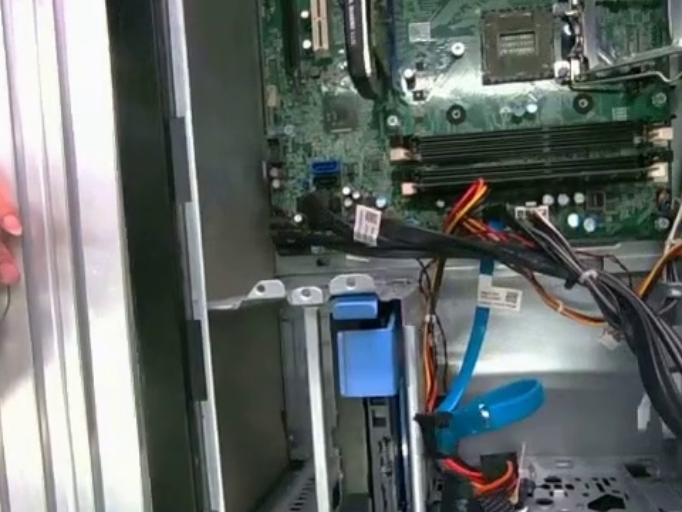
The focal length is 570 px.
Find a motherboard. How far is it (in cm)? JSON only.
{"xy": [415, 81], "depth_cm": 34.3}
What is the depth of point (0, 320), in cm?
41.6
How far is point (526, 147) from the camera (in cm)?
33.2
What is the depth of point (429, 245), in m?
0.282
